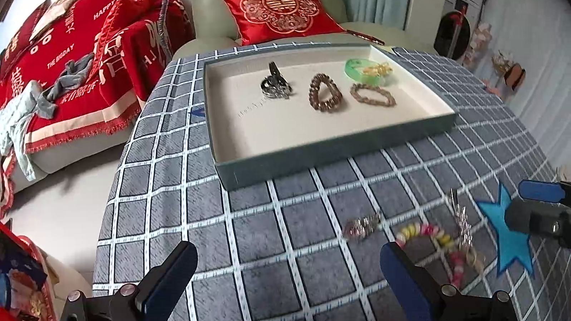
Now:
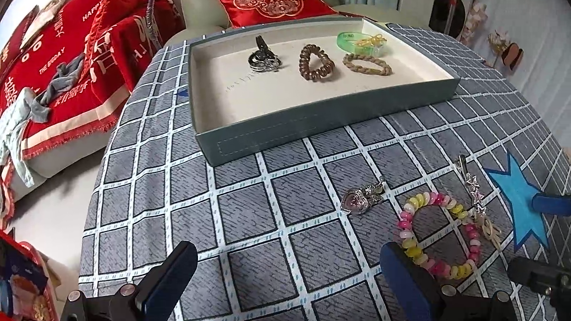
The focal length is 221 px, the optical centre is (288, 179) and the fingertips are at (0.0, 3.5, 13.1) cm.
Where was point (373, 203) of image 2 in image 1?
[369, 232]
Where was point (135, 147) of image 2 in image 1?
[150, 163]
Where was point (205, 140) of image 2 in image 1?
[223, 169]
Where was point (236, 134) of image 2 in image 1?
[251, 165]
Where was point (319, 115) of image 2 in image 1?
[326, 149]
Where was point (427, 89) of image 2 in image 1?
[427, 123]
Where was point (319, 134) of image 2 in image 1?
[325, 165]
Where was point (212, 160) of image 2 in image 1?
[227, 185]
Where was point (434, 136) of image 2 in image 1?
[430, 169]
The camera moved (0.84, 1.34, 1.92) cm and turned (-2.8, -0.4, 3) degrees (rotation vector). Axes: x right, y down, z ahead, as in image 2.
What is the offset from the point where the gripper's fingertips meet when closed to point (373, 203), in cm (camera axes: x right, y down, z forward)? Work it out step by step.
Match in image 1: (369, 232)
Lens distortion: too large to triangulate
Estimated depth: about 14.0 cm
Right of the camera: about 5.7 cm
Down from the camera: about 1.6 cm
From the fingertips = (right, down, depth) - fingertips = (5.7, 1.6, 14.0) - (0.0, 3.5, 13.1) = (5.7, -1.9, 0.9) cm
Would closing now pinch that exact spot? no
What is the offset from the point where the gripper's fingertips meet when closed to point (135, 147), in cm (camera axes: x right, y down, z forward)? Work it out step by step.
Match in image 1: (150, 163)
Lens distortion: too large to triangulate
Estimated depth: about 18.4 cm
Right of the camera: about -15.5 cm
Down from the camera: about -3.3 cm
From the fingertips = (right, down, depth) - fingertips = (-15.5, -3.3, 18.4) - (0.0, 3.5, 13.1) = (-15.5, -6.8, 5.3) cm
Would closing now pinch that exact spot? no
